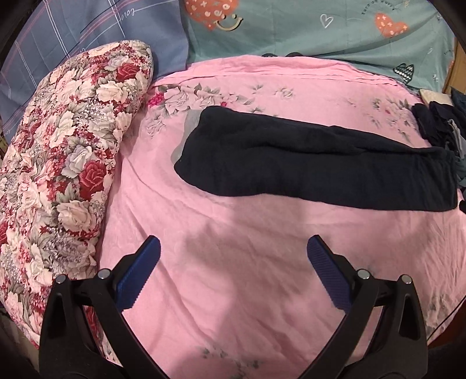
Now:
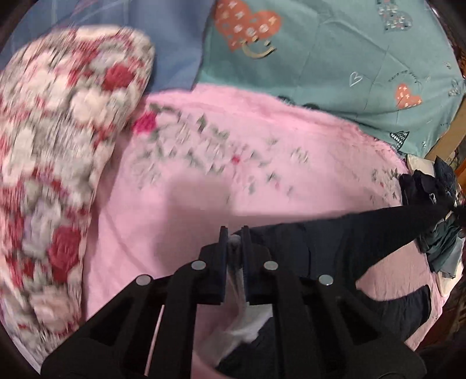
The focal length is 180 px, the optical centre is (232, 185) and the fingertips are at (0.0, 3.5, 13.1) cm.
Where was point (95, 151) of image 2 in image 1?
[117, 116]
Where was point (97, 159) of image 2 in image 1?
[118, 120]
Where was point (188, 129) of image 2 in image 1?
[187, 94]
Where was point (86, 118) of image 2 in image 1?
[108, 99]
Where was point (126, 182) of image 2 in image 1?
[142, 137]
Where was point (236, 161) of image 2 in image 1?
[224, 105]
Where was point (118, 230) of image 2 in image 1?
[135, 168]
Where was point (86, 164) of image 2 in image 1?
[110, 123]
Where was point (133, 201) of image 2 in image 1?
[147, 147]
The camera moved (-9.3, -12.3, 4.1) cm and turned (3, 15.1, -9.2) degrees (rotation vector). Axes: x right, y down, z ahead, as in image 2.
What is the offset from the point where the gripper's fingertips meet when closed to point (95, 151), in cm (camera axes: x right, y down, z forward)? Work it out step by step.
Same point in image 1: (117, 116)
Lens distortion: too large to triangulate
Depth by eye ≈ 19.4 cm
Right of the camera ≈ -19.2 cm
Down from the camera ≈ -4.8 cm
From the fingertips = (right, down, depth) - fingertips = (-19.2, -4.8, 19.4) - (0.0, 3.5, 13.1) = (-19.2, -8.3, 6.3) cm
Would the fingertips close on that exact spot? no
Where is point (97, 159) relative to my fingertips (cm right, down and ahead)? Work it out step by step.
Same point in image 1: (118, 120)
Lens distortion: too large to triangulate
Depth by eye ≈ 19.9 cm
Right of the camera ≈ -19.1 cm
Down from the camera ≈ -3.7 cm
From the fingertips = (right, down, depth) - fingertips = (-19.1, -3.7, 19.9) - (0.0, 3.5, 13.1) = (-19.1, -7.2, 6.8) cm
Would the fingertips close on that exact spot? no
